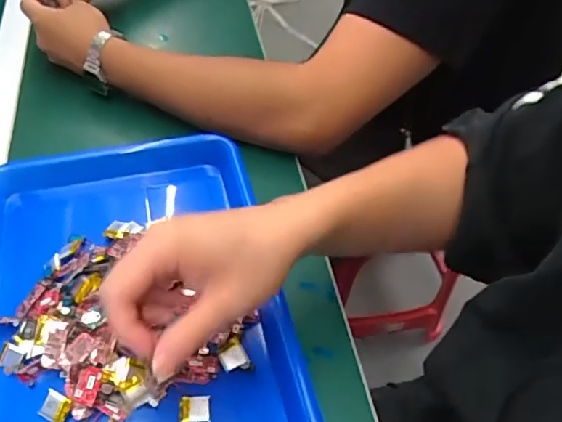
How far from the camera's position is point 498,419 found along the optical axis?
338 millimetres

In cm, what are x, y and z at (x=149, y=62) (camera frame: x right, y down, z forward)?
(-13.7, -15.2, 53.1)

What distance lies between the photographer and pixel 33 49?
58.1cm

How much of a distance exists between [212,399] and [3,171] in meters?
0.290

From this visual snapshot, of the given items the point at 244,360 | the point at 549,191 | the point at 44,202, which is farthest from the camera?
the point at 44,202

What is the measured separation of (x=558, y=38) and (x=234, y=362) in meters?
0.553

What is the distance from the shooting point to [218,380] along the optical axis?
366 mm

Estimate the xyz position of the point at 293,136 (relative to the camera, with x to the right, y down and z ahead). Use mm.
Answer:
(10, -71, 515)

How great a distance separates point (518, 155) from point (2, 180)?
0.420 m

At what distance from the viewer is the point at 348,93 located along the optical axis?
51.0 cm

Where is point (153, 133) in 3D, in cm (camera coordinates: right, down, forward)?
(-14.2, -8.5, 56.6)

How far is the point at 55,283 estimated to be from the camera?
39.2 cm

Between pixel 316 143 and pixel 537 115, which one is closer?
pixel 537 115

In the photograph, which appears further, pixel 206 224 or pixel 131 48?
pixel 131 48

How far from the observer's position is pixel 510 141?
362mm

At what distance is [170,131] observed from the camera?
0.563 metres

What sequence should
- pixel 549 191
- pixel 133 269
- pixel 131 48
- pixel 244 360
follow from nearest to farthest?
pixel 133 269 → pixel 549 191 → pixel 244 360 → pixel 131 48

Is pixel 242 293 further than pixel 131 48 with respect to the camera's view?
No

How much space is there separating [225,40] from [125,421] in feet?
2.396

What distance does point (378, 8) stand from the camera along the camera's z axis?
0.511 metres

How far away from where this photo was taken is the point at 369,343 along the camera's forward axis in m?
1.183

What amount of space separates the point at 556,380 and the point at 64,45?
548 mm

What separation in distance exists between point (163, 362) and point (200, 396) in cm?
10.0
